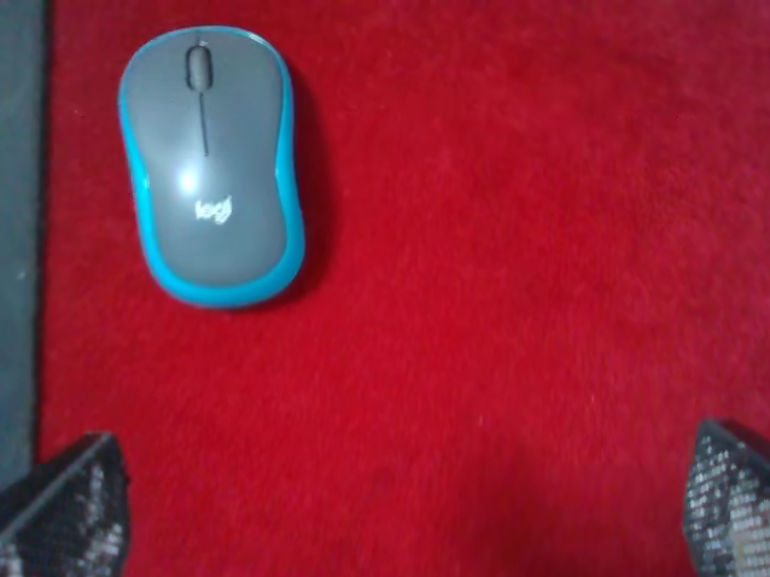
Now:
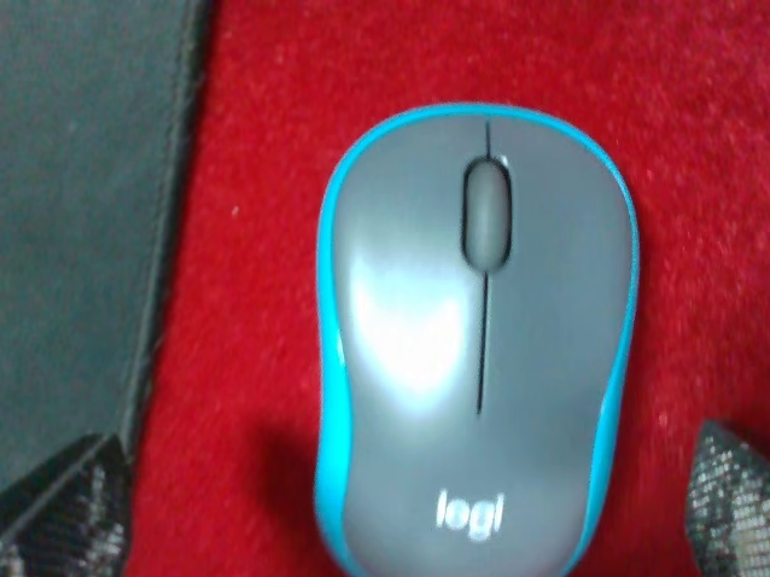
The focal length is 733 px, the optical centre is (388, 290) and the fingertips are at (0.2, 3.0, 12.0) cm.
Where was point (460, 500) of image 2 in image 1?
[208, 204]
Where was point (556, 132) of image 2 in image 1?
[234, 31]
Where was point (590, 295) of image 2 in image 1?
[257, 98]
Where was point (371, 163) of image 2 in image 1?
[141, 62]
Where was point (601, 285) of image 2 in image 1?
[262, 94]
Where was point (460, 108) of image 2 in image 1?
[184, 30]
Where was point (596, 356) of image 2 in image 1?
[266, 125]
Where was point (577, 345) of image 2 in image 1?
[254, 121]
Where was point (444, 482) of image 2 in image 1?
[197, 196]
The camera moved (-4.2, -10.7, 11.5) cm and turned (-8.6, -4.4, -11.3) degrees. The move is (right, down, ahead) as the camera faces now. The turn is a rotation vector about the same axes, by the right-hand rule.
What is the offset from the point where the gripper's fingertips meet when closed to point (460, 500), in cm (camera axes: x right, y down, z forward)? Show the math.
Match in image 1: (208, 204)
Lens distortion: small
Without the rotation = (208, 204) rotated by (8.6, 4.4, 11.3) degrees = (293, 63)
Shift in y = 63 - 500 = -437 px
Pixels from centre = 63 - 290 = -227 px
Depth = (focal length * move down - pixels from centre * move ahead) / shift = (733 * (-10.7) - (-227) * 11.5) / (-437) = (-7843.1 - (-2610.5)) / (-437) = -5232.6 / (-437) = 12.0 cm
Right of the camera = (x - centre x) * depth / focal length = (460 - 388) * 12.0 / 733 = 1.2 cm
Down from the camera = (y - centre y) * depth / focal length = (500 - 290) * 12.0 / 733 = 3.4 cm
From the fingertips = (right, down, depth) - fingertips = (1.2, 3.4, 12.0) - (0.2, 3.0, 12.0) = (1.0, 0.4, 0.0) cm
Would the fingertips close on that exact spot? yes
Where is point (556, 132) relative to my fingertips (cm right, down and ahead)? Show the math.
Match in image 1: (234, 31)
Lens distortion: small
Without the rotation = (234, 31) rotated by (8.6, 4.4, 11.3) degrees = (351, -118)
Shift in y = -118 - 132 = -250 px
Pixels from centre = -118 - 290 = -408 px
Depth = (focal length * move down - pixels from centre * move ahead) / shift = (733 * (-10.7) - (-408) * 11.5) / (-250) = (-7843.1 - (-4692)) / (-250) = -3151.1 / (-250) = 12.6 cm
Right of the camera = (x - centre x) * depth / focal length = (556 - 388) * 12.6 / 733 = 2.9 cm
Down from the camera = (y - centre y) * depth / focal length = (132 - 290) * 12.6 / 733 = -2.7 cm
From the fingertips = (right, down, depth) - fingertips = (2.9, -2.7, 12.6) - (0.2, 3.0, 12.0) = (2.7, -5.7, 0.6) cm
Would the fingertips close on that exact spot? no
